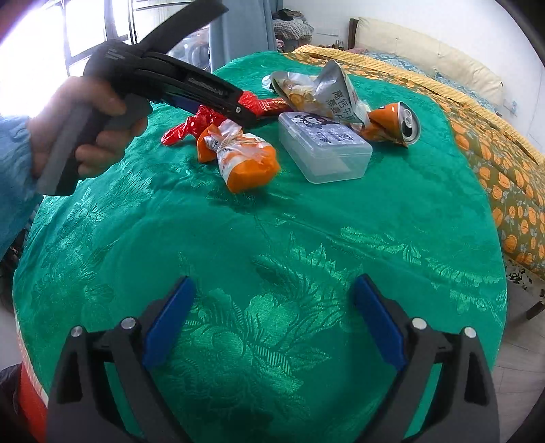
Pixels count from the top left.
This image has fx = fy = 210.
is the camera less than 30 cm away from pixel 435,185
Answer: yes
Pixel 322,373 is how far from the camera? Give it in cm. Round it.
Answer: roughly 8 cm
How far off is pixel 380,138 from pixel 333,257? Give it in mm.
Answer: roughly 176 mm
